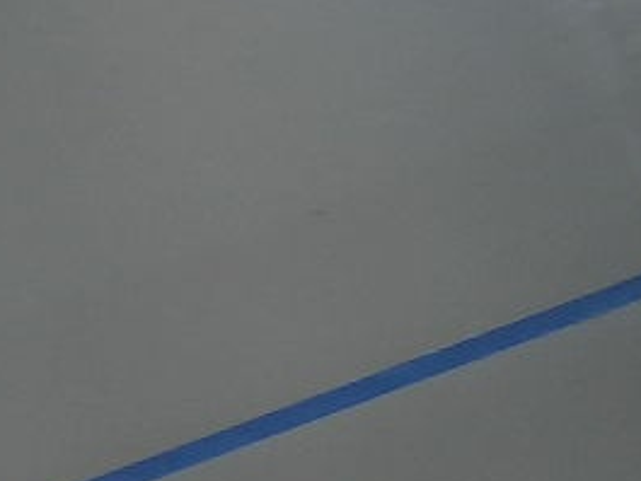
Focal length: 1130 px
What's the distance from my viewpoint to the surface at (88, 54)?
About 48.3 centimeters.
Distance of the surface at (593, 344) from the lens?
About 48.3 centimeters.
Range to the surface at (489, 366)?
About 47.5 centimeters.
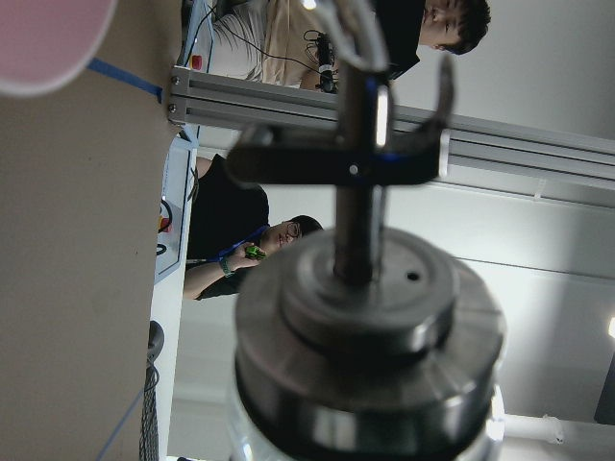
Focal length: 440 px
What's the distance from my viewpoint to the surface at (181, 157)?
About 96.5 centimeters.
Distance of the surface at (158, 157) from the lens?
About 54.3 centimeters.
Range to the surface at (341, 337)?
About 13.3 centimeters.
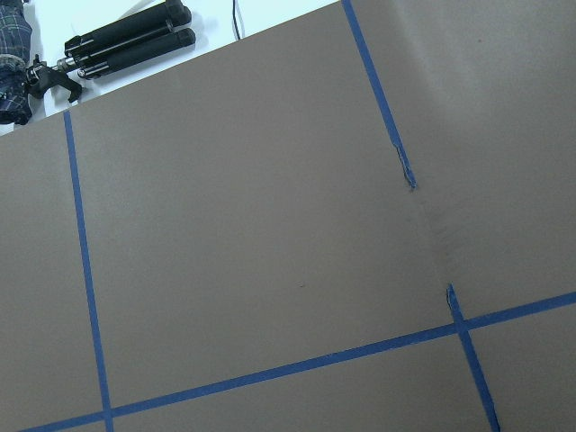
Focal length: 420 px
What's the distance from my viewpoint to the surface at (311, 120)?
About 49.0 centimeters.
Distance of the surface at (476, 175) from the lens?
About 43.5 centimeters.
Range to the surface at (382, 321)?
About 42.9 centimeters.
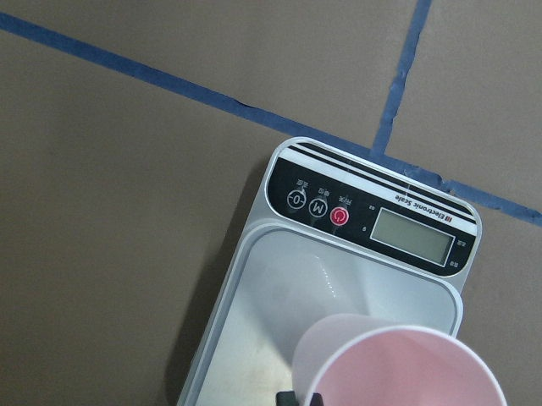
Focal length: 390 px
What's the distance from my viewpoint to the surface at (339, 61)?
About 26.4 centimeters.
Distance of the surface at (170, 322) from the lens?
About 25.4 centimeters.
Range to the surface at (278, 252)?
About 23.7 centimeters.
